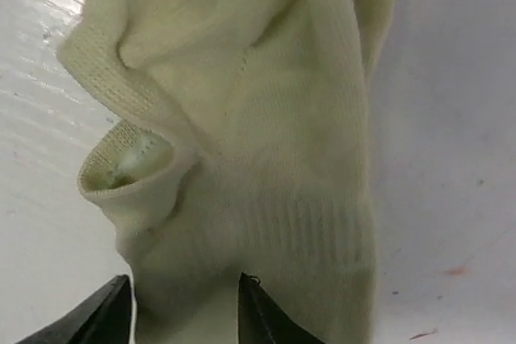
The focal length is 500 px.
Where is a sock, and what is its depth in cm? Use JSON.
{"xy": [229, 39], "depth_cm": 10.0}
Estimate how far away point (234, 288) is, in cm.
14.5
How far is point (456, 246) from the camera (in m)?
0.143
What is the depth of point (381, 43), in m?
0.110
